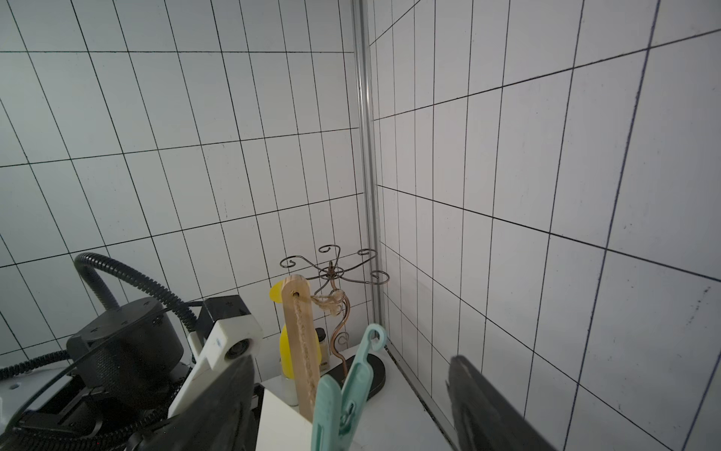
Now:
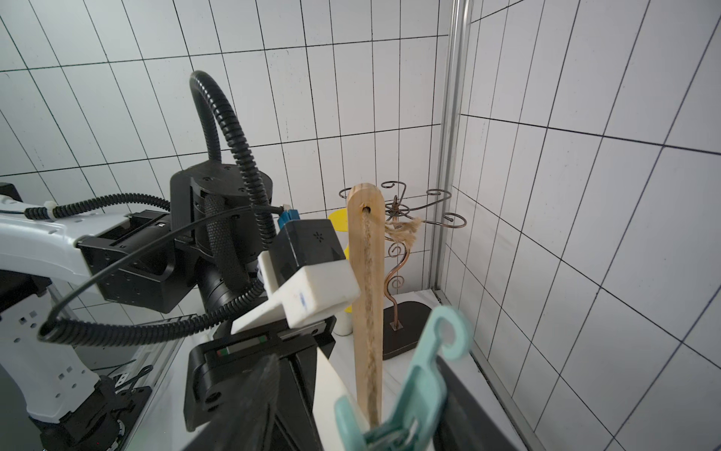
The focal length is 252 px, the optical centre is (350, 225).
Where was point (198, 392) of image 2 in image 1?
moved
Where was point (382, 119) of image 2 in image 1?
[313, 194]
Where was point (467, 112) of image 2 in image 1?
[381, 184]
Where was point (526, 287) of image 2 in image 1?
[444, 324]
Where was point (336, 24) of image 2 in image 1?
[265, 122]
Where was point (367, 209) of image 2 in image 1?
[297, 293]
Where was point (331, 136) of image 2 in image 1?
[269, 212]
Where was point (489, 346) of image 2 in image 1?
[430, 382]
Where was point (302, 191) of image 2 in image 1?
[244, 263]
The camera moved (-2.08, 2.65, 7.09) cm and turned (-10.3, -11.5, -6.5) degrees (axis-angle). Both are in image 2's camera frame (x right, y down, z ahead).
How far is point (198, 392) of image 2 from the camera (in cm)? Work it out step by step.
Match in image 1: it moved, so can't triangulate
Depth by eye ≈ 14.3 cm
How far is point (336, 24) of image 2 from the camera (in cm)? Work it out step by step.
Match in image 1: (265, 122)
Lens distortion: small, but non-square pixels can throw off triangulation
Depth by eye ≈ 50.0 cm
